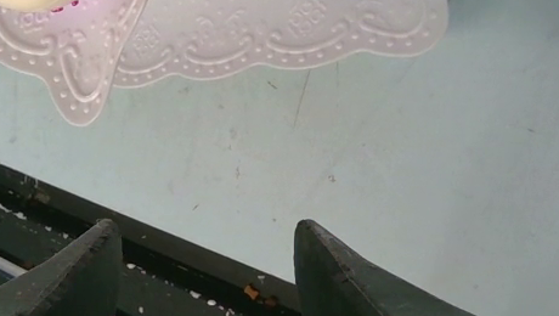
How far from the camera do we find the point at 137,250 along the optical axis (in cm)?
37.0

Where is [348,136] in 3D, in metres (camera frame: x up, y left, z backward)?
(0.012, -0.036, -0.297)

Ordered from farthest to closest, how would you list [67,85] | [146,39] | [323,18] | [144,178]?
[144,178], [146,39], [323,18], [67,85]

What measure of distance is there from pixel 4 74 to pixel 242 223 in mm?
222

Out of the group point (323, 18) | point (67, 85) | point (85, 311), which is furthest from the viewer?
point (323, 18)

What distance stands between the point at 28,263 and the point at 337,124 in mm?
283

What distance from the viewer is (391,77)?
0.283 meters

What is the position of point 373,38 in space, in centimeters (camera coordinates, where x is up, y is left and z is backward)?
(5.9, -4.5, -26.9)

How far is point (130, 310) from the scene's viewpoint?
375 mm

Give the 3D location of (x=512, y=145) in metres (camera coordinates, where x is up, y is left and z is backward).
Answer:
(0.006, -0.111, -0.270)

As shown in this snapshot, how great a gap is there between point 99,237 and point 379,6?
199 millimetres

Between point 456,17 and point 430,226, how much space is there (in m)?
0.107

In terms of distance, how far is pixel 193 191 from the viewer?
1.113ft

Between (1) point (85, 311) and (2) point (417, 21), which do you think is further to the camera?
(2) point (417, 21)

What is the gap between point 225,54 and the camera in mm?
300

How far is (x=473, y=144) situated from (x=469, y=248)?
0.055 meters

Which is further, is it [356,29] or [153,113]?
[153,113]

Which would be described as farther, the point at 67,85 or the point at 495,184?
the point at 495,184

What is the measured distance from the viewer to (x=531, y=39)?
0.259m

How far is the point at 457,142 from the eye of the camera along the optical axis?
27.8 centimetres

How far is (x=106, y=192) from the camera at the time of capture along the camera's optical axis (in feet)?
1.200

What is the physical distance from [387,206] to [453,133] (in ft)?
0.171

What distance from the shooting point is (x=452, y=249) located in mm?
289
